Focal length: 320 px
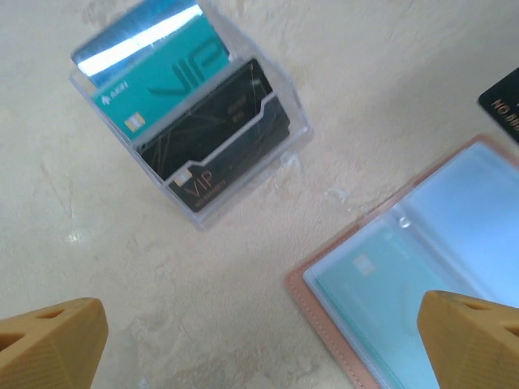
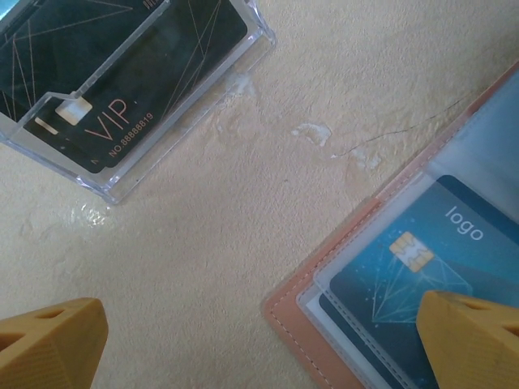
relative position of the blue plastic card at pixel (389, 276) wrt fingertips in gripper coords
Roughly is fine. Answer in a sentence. The three-part move needed to put the fingertips on the blue plastic card at pixel (389, 276) is 42mm to the right, 3mm up and 11mm forward.
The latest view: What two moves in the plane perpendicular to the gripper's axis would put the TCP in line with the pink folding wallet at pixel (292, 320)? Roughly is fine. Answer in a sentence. Depth aside, aligning with the pink folding wallet at pixel (292, 320) needs a move of 12mm to the right and 18mm down.
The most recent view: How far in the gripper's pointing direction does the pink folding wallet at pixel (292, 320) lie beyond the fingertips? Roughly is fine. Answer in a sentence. The approach-axis offset between the TCP and the pink folding wallet at pixel (292, 320) is 12mm.
